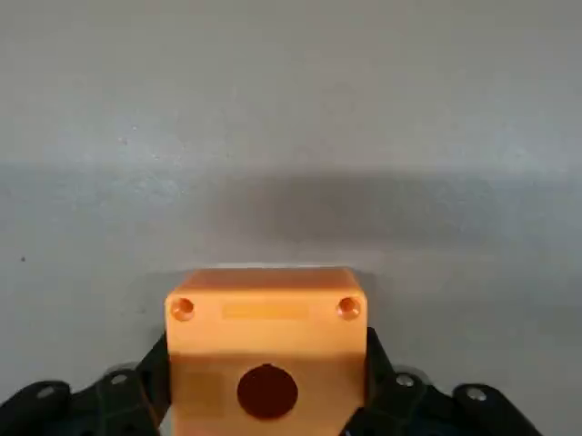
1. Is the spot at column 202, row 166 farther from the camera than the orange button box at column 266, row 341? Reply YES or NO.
YES
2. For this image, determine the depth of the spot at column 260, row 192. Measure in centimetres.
15.1
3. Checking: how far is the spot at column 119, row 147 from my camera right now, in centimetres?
14.9
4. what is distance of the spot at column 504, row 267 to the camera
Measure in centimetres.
15.5
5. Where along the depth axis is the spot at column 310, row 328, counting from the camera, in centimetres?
12.0
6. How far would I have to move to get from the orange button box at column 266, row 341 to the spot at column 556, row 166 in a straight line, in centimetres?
14.2
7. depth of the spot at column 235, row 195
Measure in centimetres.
15.1
